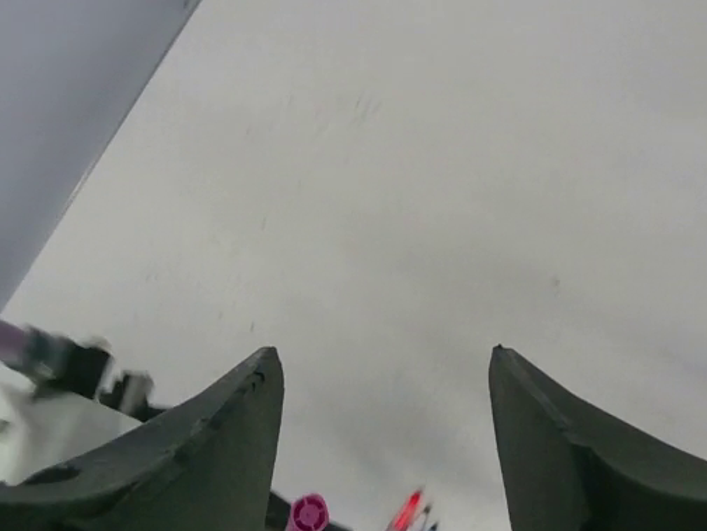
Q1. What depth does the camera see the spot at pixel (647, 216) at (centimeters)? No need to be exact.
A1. 37 cm

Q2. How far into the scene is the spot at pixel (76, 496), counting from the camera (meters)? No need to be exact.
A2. 0.06 m

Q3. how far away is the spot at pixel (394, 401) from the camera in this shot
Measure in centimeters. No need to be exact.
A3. 41 cm

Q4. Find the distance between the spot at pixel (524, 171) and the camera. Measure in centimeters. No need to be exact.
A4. 42 cm

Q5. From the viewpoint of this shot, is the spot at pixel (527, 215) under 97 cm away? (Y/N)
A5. Y

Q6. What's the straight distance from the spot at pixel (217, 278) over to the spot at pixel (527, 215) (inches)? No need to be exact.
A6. 10 in

